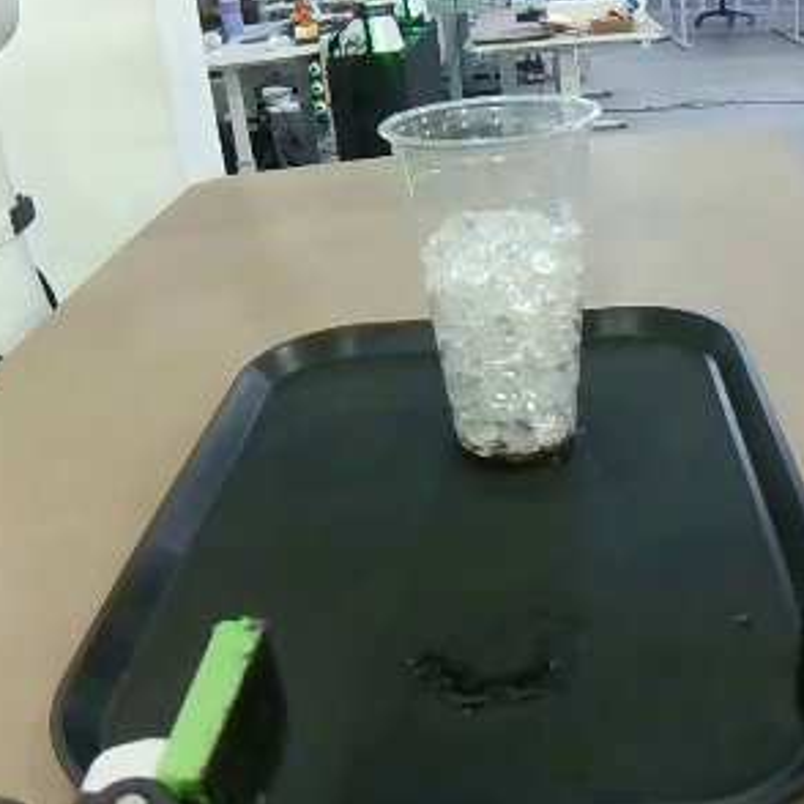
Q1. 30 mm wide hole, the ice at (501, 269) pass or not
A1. no

